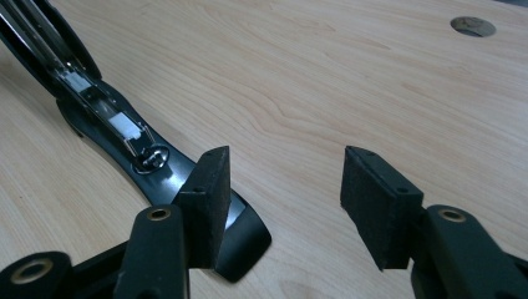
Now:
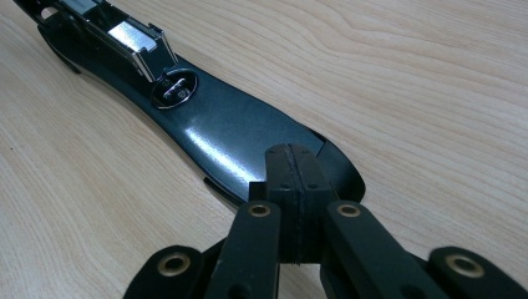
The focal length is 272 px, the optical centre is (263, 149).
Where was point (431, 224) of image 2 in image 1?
[314, 258]
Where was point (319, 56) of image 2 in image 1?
[257, 136]
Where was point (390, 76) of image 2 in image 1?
[303, 153]
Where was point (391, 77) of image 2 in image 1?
[304, 154]
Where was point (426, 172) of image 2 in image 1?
[316, 222]
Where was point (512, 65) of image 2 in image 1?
[381, 150]
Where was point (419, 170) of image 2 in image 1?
[312, 220]
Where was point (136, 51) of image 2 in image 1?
[127, 139]
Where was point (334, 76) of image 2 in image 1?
[265, 151]
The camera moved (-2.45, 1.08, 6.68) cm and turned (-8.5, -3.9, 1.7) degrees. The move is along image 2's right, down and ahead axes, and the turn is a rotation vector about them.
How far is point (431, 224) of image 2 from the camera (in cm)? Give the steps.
Same point in image 1: (314, 258)
Lens distortion: small
Corrected for the turn = (314, 258) rotated by (8.5, 3.9, -1.7) degrees = (333, 213)
Disparity in x = 333 - 431 = -98 px
Pixels from centre = 333 - 263 = 70 px
Depth = (focal length × move right - pixels from centre × move ahead) / disparity = (272 × (-2.45) - 70 × 6.68) / (-98) = (-666.4 - 467.6) / (-98) = -1134 / (-98) = 11.6 cm
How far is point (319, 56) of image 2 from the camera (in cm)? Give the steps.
Same point in image 1: (257, 136)
Lens distortion: small
Corrected for the turn = (257, 136) rotated by (8.5, 3.9, -1.7) degrees = (275, 95)
Disparity in x = 275 - 319 = -44 px
Pixels from centre = 275 - 263 = 12 px
Depth = (focal length × move right - pixels from centre × move ahead) / disparity = (272 × (-2.45) - 12 × 6.68) / (-44) = (-666.4 - 80.16) / (-44) = -746.56 / (-44) = 17.0 cm
